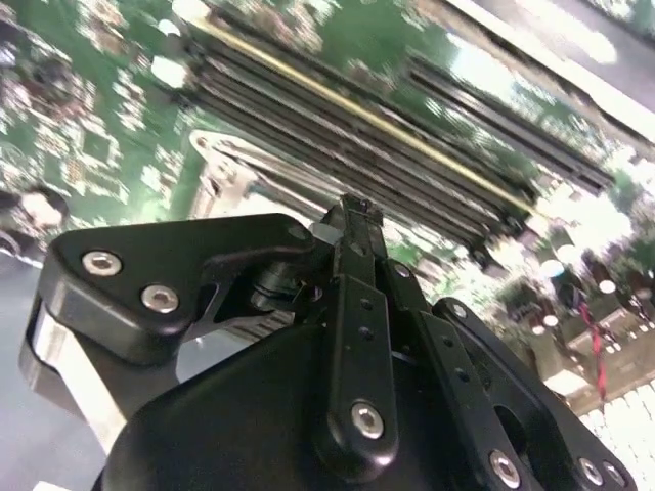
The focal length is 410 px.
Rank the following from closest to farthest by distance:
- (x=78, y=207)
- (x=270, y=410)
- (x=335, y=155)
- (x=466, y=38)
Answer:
1. (x=270, y=410)
2. (x=466, y=38)
3. (x=335, y=155)
4. (x=78, y=207)

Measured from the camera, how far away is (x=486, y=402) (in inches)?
3.10

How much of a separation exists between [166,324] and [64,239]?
24 mm

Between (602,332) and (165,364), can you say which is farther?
(602,332)

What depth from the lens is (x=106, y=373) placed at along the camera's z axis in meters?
0.07

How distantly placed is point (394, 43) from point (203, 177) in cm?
9.7

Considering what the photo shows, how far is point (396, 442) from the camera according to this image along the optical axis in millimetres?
62

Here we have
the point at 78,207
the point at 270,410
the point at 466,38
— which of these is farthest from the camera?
the point at 78,207

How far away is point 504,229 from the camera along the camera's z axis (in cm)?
16.4

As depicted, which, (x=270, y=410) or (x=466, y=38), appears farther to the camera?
(x=466, y=38)

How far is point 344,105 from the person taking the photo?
0.15 meters

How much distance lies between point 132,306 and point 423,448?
0.180ft

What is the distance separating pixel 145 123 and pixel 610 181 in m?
0.19

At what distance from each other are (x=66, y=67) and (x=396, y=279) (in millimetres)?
159

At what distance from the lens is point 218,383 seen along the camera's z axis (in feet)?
0.21

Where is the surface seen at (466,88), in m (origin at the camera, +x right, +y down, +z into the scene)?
(0.050, -0.055, 0.143)

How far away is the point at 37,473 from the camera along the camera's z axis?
0.553ft

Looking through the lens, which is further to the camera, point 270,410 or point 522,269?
point 522,269

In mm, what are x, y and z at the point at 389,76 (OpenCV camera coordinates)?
(23, -61, 147)

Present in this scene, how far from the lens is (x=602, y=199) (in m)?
0.16

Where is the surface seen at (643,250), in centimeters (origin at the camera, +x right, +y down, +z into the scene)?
(13.7, 0.3, 17.3)

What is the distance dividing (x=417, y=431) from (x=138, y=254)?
0.06 meters

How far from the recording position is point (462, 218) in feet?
0.57
